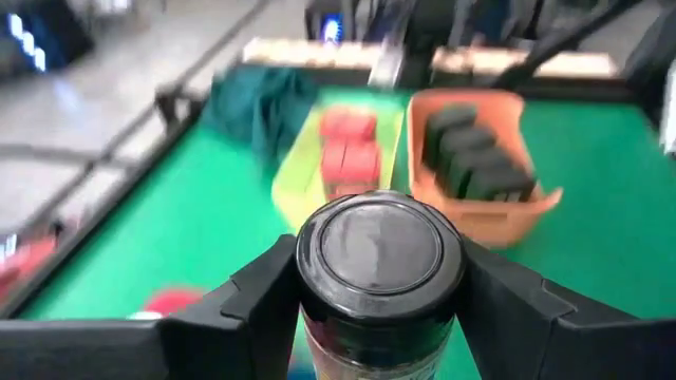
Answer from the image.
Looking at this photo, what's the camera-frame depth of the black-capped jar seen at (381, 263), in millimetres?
approx. 83 millimetres

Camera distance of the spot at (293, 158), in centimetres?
approx. 41.5 centimetres

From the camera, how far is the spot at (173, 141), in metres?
approx. 0.551 metres

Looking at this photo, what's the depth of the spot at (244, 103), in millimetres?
approx. 550 millimetres

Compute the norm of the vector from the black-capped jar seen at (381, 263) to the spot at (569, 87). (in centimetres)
approx. 67.3 centimetres

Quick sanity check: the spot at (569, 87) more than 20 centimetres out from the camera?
yes

